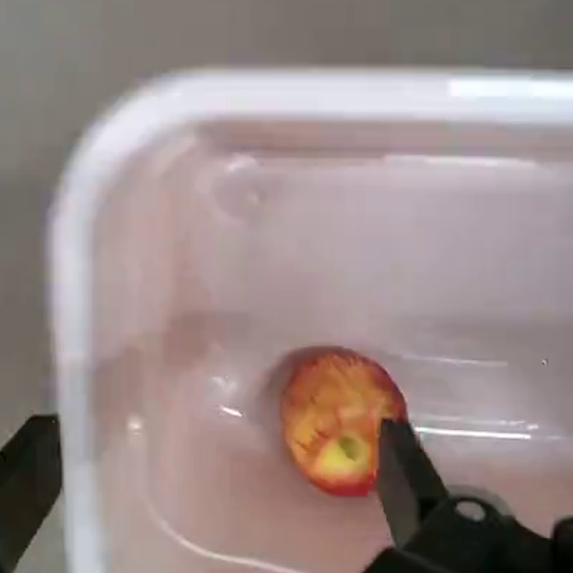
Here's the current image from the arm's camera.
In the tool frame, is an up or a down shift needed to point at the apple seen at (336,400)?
down
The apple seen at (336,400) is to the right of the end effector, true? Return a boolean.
true
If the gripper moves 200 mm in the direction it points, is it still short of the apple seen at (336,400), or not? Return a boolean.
false
